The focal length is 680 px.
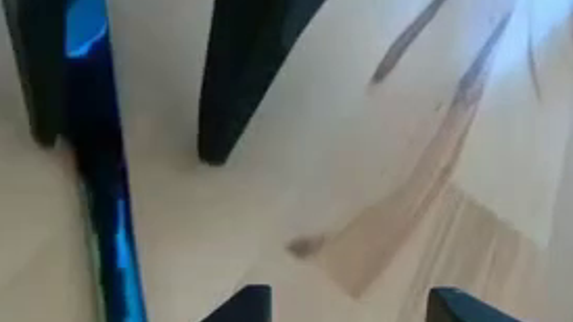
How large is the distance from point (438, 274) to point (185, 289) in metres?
0.087

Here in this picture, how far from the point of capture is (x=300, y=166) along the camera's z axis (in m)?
0.217

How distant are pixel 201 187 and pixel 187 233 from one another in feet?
0.057

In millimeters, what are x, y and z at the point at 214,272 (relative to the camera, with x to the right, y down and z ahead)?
(-19, 29, 176)

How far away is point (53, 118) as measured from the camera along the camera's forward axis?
16.9cm

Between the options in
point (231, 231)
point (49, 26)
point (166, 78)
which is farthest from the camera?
point (166, 78)

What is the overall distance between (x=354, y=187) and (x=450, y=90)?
9.1 cm

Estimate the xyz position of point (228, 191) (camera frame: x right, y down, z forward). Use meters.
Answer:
(-0.017, 0.009, 0.196)

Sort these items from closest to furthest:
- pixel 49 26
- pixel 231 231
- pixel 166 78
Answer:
pixel 49 26, pixel 231 231, pixel 166 78

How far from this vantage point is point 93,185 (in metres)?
0.173

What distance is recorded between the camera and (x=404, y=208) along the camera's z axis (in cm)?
22.8

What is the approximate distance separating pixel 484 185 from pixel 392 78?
0.183 ft

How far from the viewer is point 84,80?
0.612 feet

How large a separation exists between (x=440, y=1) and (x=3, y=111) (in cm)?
23.0

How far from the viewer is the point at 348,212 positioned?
0.703ft

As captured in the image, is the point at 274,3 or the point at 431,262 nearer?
the point at 274,3

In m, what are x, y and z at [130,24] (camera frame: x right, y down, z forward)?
(-0.051, -0.044, 0.221)

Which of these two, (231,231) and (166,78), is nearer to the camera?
(231,231)

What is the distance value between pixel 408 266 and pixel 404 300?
0.013 metres

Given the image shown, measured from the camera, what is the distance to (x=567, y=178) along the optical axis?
0.291 m

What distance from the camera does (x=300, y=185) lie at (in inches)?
8.33

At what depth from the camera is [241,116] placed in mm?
186

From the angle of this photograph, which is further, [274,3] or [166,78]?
[166,78]
